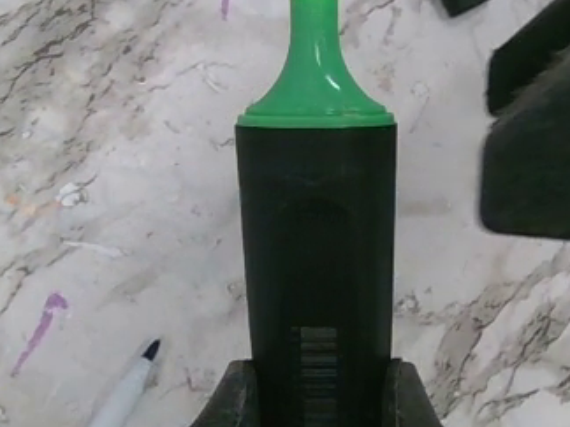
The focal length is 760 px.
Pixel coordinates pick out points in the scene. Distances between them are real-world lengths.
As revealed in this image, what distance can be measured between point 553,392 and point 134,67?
7.68 inches

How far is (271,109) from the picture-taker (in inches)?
5.06

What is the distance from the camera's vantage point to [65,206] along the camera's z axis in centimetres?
23.7

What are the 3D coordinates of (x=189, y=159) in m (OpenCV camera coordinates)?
(-0.030, -0.017, 0.252)

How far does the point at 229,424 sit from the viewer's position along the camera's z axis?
0.108 meters

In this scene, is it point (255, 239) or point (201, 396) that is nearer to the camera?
point (255, 239)

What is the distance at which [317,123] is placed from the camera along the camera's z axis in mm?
125

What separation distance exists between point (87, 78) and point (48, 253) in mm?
55

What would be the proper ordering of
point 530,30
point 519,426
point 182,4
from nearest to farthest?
point 530,30, point 182,4, point 519,426

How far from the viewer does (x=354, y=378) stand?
0.135 m

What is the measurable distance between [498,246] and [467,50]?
0.252 feet

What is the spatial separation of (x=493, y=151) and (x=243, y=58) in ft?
0.603

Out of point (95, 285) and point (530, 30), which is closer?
point (530, 30)

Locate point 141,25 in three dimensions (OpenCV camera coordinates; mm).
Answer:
(-44, -59, 253)

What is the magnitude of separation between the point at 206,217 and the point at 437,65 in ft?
0.352

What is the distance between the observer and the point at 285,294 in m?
0.133

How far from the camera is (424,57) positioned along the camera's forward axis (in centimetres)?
28.8

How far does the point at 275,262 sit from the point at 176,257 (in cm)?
11.9

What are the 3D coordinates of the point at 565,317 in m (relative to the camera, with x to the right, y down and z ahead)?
(0.113, 0.042, 0.295)

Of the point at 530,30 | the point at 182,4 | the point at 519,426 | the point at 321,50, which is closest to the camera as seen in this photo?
the point at 321,50

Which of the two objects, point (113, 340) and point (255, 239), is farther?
point (113, 340)

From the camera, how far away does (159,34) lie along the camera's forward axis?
0.835 feet

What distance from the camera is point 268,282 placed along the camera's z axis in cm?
13.3
